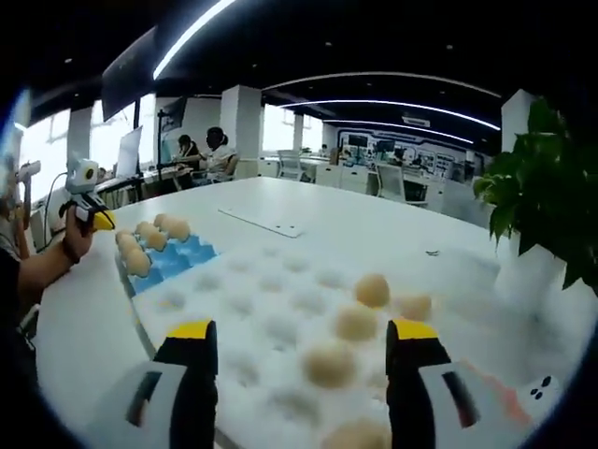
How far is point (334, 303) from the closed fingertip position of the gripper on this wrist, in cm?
7.2

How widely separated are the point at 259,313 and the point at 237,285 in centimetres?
5.0

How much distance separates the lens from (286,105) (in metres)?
4.790

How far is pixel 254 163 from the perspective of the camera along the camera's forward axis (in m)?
3.572

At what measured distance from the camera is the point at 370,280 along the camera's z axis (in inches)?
7.89

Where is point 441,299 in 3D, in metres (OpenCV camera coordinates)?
(0.208, 0.100, 0.229)

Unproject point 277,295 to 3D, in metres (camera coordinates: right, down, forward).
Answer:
(-0.027, 0.067, 0.202)

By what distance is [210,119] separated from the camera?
13.108ft

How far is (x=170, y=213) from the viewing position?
20.42 inches

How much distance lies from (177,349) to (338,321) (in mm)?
141

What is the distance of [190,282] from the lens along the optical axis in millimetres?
200

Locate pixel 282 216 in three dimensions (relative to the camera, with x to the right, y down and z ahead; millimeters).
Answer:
(-52, -43, 525)

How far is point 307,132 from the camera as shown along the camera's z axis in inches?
212.83

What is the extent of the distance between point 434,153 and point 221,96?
6032 millimetres

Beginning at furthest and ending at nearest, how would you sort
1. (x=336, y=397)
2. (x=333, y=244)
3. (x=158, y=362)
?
(x=333, y=244), (x=336, y=397), (x=158, y=362)

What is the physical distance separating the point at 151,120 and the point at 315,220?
484.0 centimetres

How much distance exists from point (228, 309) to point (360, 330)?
126mm

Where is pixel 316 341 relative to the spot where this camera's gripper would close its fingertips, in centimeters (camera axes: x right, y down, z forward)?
(0.1, 3.8, 2.2)

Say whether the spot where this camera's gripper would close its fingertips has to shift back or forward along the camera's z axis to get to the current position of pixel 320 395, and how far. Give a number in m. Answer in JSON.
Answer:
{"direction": "back", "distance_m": 0.023}

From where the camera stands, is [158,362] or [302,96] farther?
[302,96]

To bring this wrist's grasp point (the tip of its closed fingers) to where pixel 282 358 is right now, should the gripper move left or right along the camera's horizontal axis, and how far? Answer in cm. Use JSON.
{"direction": "left", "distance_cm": 2.7}

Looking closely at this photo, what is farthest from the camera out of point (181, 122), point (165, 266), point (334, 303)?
point (181, 122)

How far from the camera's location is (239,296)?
7.67 inches

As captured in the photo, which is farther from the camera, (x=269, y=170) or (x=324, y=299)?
(x=269, y=170)

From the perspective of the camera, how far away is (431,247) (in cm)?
39.2

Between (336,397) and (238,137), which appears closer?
(336,397)

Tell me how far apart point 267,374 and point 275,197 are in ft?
2.117
